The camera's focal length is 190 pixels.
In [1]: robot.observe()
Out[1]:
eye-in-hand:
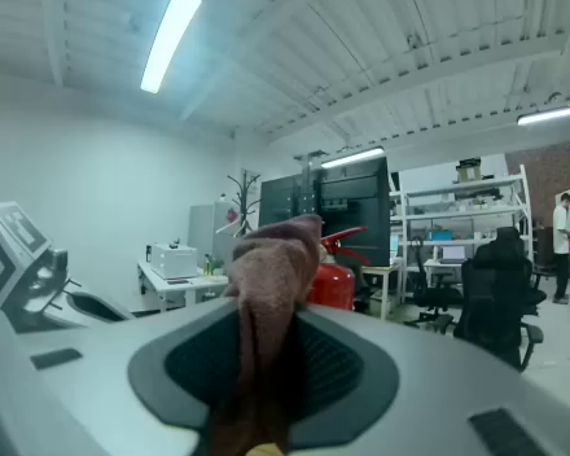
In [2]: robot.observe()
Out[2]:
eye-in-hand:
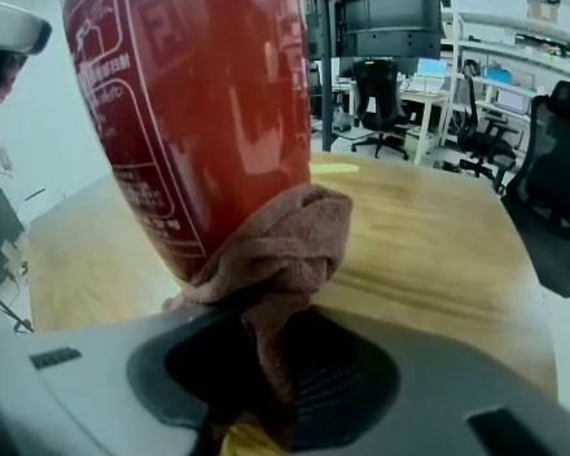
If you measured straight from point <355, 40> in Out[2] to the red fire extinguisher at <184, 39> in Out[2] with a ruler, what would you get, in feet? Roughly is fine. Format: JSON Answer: {"estimate_ft": 3}
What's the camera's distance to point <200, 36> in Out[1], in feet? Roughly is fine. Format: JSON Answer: {"estimate_ft": 4}
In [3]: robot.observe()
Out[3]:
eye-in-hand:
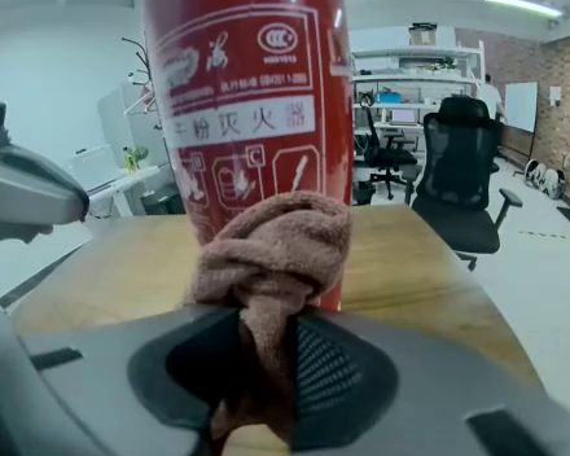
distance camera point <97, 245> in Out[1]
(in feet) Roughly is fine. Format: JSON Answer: {"estimate_ft": 5}
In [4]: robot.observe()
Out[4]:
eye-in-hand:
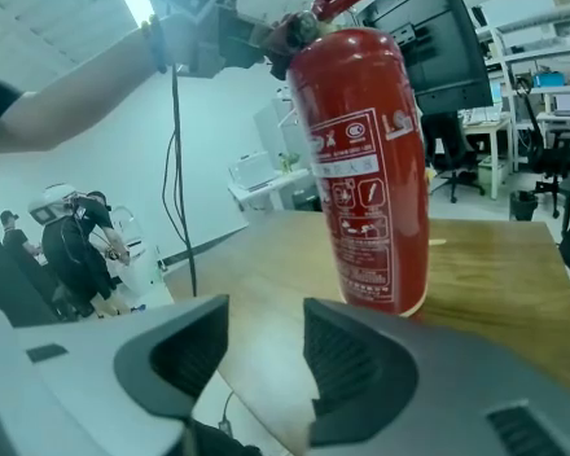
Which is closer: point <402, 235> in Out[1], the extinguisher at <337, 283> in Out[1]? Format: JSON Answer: {"estimate": "extinguisher at <337, 283> in Out[1]"}
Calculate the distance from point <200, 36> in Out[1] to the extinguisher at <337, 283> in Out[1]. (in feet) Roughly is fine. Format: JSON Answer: {"estimate_ft": 7}
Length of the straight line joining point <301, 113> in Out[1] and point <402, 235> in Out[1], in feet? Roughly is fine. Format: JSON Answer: {"estimate_ft": 8}
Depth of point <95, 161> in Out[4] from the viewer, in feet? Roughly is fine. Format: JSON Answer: {"estimate_ft": 6}
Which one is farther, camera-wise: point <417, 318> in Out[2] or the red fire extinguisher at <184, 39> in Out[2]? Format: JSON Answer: {"estimate": "point <417, 318> in Out[2]"}
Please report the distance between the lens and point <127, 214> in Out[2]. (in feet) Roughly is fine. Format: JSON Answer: {"estimate_ft": 1}
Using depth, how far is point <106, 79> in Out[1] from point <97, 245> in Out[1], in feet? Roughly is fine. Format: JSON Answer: {"estimate_ft": 7}
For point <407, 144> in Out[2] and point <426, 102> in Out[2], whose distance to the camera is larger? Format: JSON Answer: {"estimate": "point <407, 144> in Out[2]"}
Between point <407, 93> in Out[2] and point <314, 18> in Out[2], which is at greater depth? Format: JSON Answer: {"estimate": "point <407, 93> in Out[2]"}
